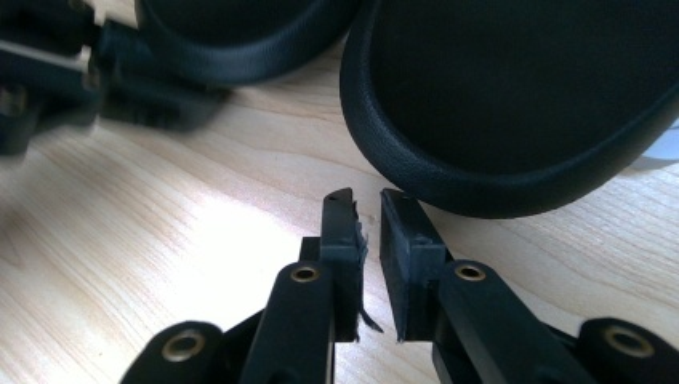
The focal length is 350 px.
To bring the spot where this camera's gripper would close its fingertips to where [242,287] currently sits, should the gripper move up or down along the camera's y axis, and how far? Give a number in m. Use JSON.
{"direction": "down", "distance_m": 0.032}

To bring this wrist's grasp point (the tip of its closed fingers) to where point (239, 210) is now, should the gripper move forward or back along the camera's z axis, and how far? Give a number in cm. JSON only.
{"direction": "forward", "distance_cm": 3.3}

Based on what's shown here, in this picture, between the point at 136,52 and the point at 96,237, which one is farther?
the point at 96,237

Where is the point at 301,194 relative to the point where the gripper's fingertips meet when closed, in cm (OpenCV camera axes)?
(-2.4, -0.5, 2.8)

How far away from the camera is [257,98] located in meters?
0.15

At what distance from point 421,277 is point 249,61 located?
0.09m

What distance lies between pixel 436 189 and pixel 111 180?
0.15 m

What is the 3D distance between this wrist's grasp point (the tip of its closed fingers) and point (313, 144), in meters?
0.04

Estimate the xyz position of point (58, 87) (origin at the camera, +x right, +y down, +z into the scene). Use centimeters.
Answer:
(-7.8, -2.9, 9.6)

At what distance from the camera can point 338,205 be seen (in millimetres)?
90

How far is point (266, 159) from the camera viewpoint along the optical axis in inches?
5.74

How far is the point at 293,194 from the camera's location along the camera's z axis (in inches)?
5.55

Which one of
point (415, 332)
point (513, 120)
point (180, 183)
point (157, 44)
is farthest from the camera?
point (180, 183)

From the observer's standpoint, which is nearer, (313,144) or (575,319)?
(575,319)

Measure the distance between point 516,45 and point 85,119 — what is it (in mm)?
130

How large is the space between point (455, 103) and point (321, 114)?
5.8 cm

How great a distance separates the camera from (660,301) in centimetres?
10.8

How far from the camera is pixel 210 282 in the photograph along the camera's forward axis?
0.14m

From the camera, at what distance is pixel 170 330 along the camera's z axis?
57 millimetres

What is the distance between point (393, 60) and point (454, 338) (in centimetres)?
8.0

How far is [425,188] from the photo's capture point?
0.08m

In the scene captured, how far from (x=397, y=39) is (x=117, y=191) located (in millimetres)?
141

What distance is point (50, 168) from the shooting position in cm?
17.2

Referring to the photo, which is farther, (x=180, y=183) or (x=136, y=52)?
(x=180, y=183)

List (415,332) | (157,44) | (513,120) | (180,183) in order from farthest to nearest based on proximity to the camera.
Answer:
(180,183), (157,44), (513,120), (415,332)

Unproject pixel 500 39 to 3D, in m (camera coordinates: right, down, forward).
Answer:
(0.048, -0.046, 0.104)

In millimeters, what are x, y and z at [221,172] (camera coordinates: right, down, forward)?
(-50, -8, 150)
